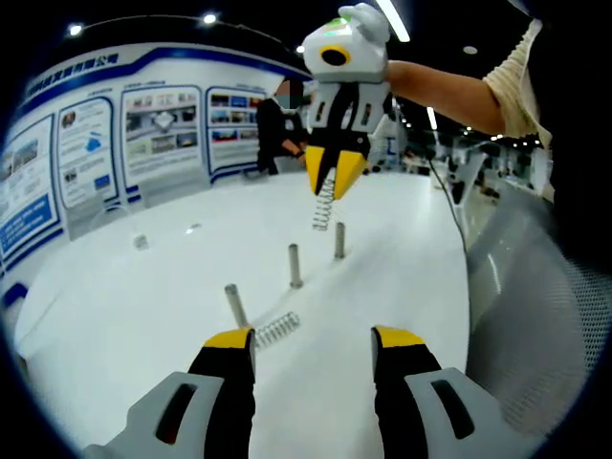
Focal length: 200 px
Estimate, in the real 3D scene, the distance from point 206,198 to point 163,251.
about 54.4 cm
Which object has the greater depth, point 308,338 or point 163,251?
point 163,251
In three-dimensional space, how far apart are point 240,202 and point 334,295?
about 56.8 cm
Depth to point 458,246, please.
about 34.0 cm
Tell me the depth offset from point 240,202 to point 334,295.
about -45.5 cm
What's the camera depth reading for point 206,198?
about 83.0 cm
